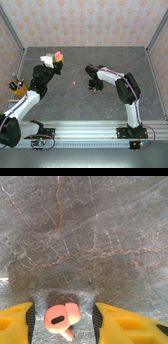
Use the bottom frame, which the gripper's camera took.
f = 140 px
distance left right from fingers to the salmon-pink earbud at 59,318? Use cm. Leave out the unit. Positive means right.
-0.3
